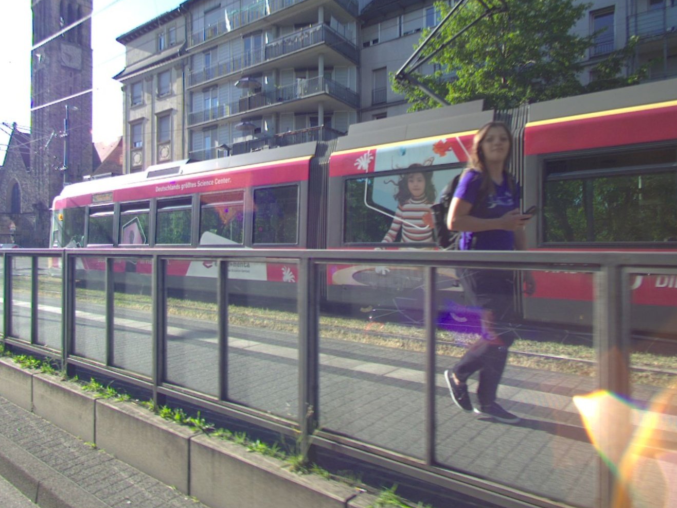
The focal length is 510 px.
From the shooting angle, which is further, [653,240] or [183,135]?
[183,135]

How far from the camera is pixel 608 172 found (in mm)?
6921

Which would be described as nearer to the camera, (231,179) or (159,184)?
(231,179)

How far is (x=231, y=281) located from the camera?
10955 mm

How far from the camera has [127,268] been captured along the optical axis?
13.4m

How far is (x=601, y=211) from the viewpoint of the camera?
7.02 m

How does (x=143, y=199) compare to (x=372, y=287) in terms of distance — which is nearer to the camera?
(x=372, y=287)

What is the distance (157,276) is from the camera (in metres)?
12.6

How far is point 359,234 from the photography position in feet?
29.7

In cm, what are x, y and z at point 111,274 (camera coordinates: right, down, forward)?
(-641, 57, 1389)

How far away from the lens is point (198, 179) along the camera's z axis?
1171 cm

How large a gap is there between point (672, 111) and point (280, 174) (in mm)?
6254

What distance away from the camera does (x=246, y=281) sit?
35.3ft

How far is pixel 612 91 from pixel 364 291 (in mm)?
4510

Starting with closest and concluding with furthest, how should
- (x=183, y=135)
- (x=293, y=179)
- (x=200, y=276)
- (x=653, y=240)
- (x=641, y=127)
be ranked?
(x=653, y=240), (x=641, y=127), (x=293, y=179), (x=200, y=276), (x=183, y=135)

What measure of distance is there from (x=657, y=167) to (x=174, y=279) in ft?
31.7

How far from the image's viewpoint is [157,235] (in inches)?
498

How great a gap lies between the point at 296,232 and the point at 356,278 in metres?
1.68

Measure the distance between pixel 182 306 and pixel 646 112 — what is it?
28.6ft

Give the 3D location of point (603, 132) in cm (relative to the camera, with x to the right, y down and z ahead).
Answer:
(334, -151, 693)

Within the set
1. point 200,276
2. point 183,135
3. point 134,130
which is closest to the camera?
point 200,276

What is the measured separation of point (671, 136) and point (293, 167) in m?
5.92

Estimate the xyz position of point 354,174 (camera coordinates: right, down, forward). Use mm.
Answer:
(255, -1362, 9133)
